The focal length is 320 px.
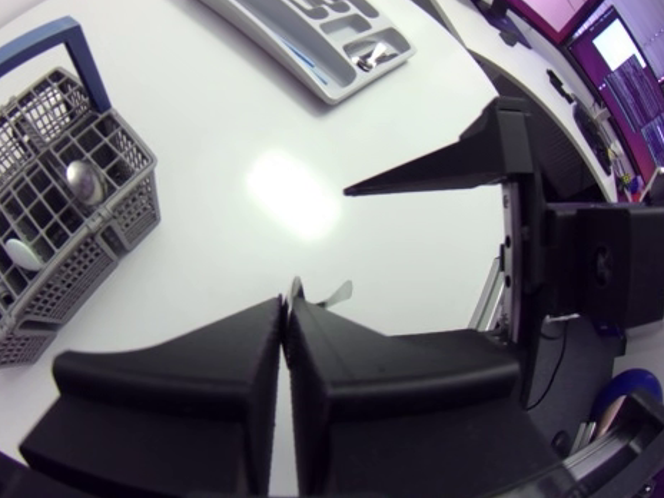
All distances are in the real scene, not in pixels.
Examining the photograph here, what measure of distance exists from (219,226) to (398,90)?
38.3 centimetres

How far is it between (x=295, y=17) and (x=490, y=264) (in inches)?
19.22

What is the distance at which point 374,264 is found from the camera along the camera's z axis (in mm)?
383

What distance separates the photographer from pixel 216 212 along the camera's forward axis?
32.0 centimetres

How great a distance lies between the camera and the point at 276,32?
42.2 centimetres

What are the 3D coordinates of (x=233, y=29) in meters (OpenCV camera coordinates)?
(-0.140, -0.334, 0.395)

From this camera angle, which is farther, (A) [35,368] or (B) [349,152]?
(B) [349,152]

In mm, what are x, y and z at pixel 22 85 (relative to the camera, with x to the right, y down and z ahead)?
(-402, -212, 236)

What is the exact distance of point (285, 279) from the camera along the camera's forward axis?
333 millimetres

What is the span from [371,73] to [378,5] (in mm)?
333

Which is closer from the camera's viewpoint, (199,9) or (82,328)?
(82,328)

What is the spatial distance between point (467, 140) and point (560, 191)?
236.5 centimetres

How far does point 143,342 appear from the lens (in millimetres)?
258

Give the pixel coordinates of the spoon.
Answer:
(344, 291)

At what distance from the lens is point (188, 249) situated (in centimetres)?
29.8

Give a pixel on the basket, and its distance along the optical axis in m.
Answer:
[27,233], 0.143 m

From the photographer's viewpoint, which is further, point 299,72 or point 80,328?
point 299,72

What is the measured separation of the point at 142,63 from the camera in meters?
0.320

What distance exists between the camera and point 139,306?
26.4 cm
